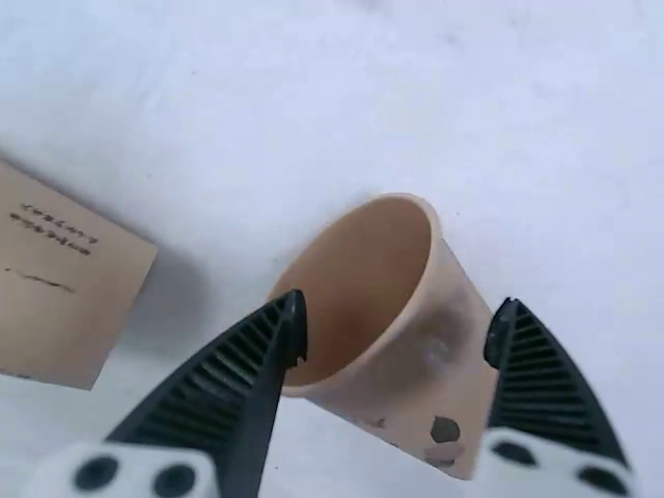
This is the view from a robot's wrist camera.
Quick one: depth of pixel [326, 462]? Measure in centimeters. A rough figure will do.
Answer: 23 centimeters.
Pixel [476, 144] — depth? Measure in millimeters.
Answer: 166 millimeters.
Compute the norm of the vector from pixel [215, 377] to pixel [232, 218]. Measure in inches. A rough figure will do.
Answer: 4 inches.
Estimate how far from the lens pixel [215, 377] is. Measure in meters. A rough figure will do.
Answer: 0.10 meters.
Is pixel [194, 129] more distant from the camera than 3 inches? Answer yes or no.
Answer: Yes.
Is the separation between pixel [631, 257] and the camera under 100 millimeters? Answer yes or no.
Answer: No.
